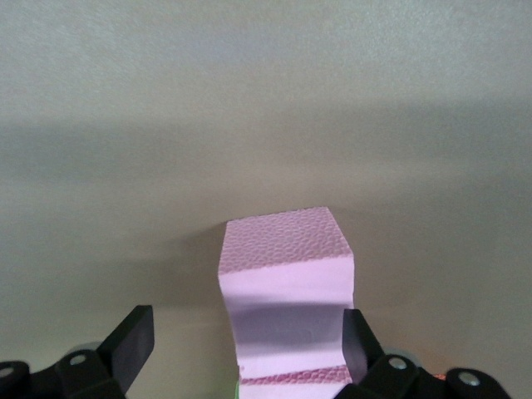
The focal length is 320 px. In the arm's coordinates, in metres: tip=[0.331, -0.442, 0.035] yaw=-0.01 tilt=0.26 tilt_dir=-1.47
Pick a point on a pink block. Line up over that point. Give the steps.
Pink block: at (287, 291)
Where the gripper would land: (248, 324)
Gap right in the image ≈ 0.019 m
Gap up in the image ≈ 0.028 m
Image right, in the arm's axes = (cos(yaw), sin(yaw)) = (cos(-0.01), sin(-0.01)) = (1.000, -0.010)
Image up, in the arm's axes = (-sin(yaw), cos(yaw)) = (0.010, 1.000)
Move = gap right × image right + gap up × image up = 0.019 × (1.000, -0.010) + 0.028 × (0.010, 1.000) = (0.019, 0.028) m
Target = tip + move = (0.331, -0.442) + (0.019, 0.028) = (0.350, -0.414) m
Distance to move = √(0.019² + 0.028²) = 0.034 m
Lined up to begin with (within 0.02 m)? 0.034 ≥ 0.02, so no
